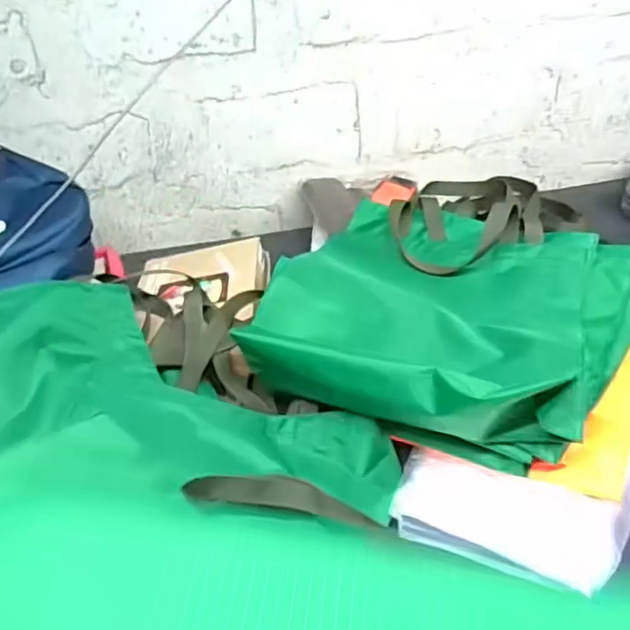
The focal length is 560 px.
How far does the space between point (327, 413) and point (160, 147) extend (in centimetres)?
70.2

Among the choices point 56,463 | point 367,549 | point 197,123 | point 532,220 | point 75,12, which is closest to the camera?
point 56,463

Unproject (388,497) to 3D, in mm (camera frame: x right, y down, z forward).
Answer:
(82, 201, 612)

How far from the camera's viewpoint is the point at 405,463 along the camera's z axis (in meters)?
0.647

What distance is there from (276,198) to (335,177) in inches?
5.22

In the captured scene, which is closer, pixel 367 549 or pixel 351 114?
pixel 367 549

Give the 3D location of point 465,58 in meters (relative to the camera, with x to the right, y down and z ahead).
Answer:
(0.291, -0.496, 1.085)

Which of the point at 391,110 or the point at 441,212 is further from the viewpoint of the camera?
the point at 391,110

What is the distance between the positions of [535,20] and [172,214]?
81.1 centimetres

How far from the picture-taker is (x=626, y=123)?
1203 mm

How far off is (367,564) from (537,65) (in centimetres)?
101.1

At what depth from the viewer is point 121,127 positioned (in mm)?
1087

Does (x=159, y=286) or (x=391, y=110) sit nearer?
(x=159, y=286)

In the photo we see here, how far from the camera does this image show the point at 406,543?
1.830 feet

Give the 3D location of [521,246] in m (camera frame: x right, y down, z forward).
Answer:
(0.295, -0.097, 0.797)

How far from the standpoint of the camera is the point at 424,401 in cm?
57.0

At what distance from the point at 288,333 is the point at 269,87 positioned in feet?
1.944

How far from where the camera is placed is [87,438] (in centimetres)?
38.4

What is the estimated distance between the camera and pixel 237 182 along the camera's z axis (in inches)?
45.99

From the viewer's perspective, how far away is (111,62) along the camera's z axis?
1020mm

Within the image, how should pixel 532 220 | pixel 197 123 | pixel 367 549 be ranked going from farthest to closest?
pixel 197 123, pixel 532 220, pixel 367 549

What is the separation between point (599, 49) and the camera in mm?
1106

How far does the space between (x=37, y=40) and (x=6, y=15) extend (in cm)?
5.6
